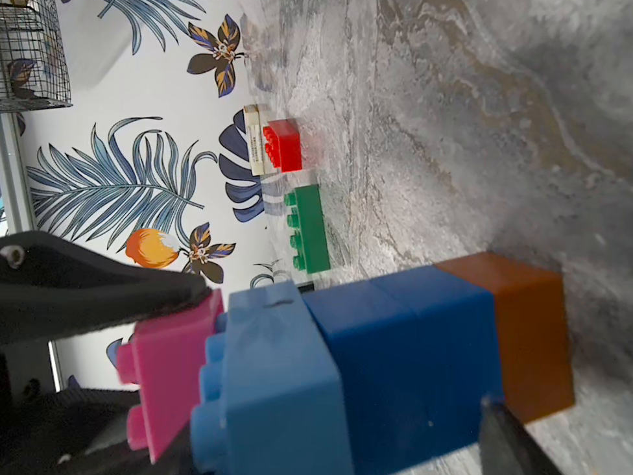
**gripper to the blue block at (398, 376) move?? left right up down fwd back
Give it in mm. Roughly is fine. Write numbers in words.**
right: eight millimetres, up: thirteen millimetres and forward: three millimetres

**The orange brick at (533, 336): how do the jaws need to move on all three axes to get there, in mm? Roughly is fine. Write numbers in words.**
right: forty-one millimetres, up: thirteen millimetres and forward: fourteen millimetres

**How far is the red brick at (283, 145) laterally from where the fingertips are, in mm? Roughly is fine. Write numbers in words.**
left: sixty-six millimetres

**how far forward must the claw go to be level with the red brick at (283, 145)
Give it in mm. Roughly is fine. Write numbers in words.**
two hundred ninety-four millimetres

